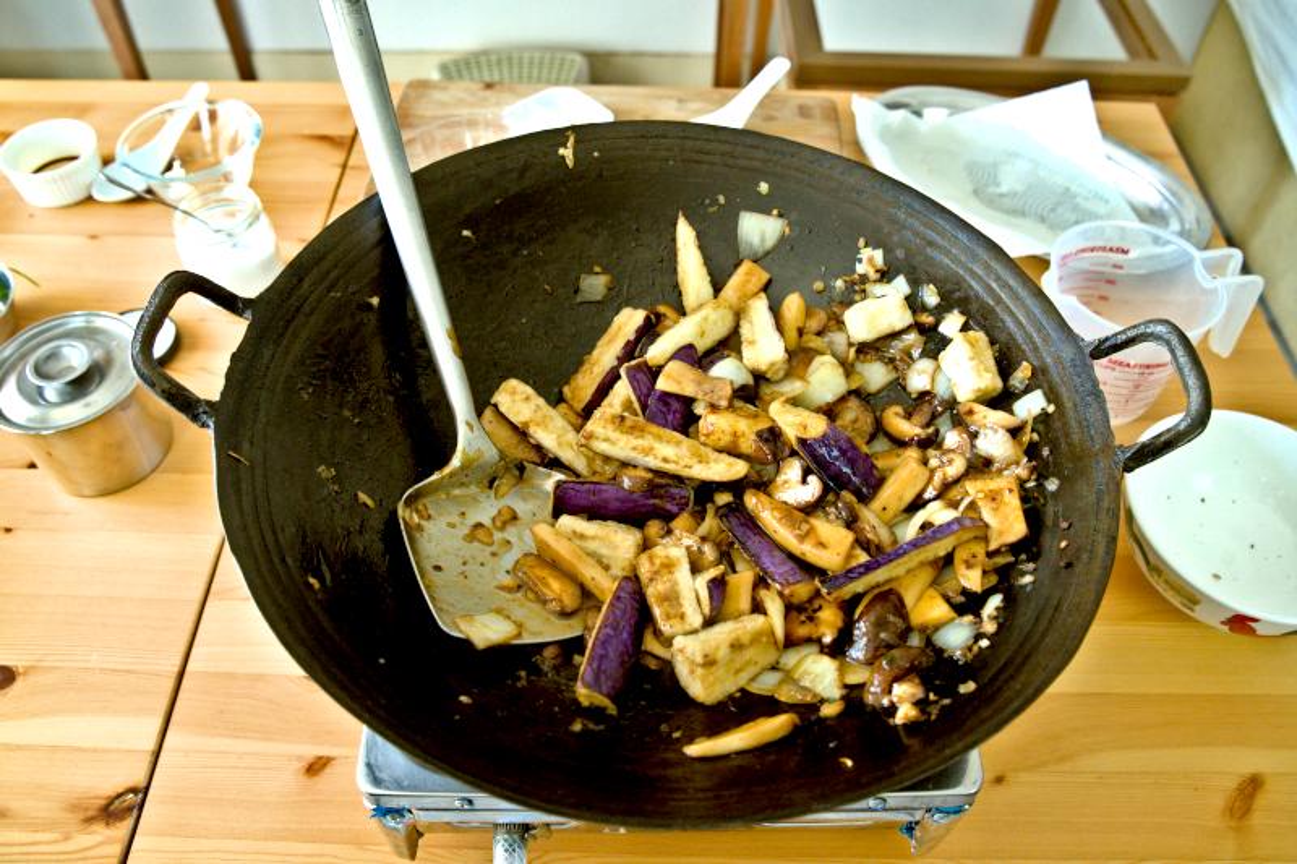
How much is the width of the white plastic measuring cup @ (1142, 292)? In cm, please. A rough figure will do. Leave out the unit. 12
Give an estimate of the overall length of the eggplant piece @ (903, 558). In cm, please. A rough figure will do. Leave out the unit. 7
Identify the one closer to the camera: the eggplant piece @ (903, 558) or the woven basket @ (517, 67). eggplant piece
